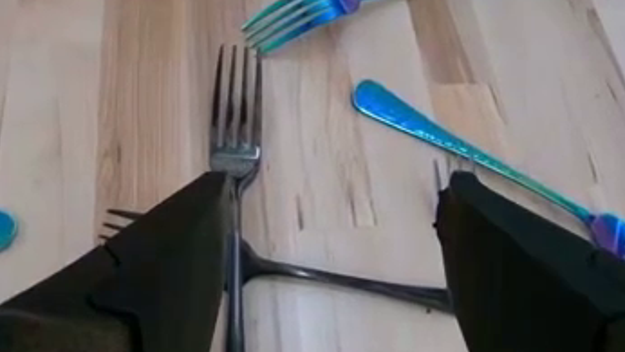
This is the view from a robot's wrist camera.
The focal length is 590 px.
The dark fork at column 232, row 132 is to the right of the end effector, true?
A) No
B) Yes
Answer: A)
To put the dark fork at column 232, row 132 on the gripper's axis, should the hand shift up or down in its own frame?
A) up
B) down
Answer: B)
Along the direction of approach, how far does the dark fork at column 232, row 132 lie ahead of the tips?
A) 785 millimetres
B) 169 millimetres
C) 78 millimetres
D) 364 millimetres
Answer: B)
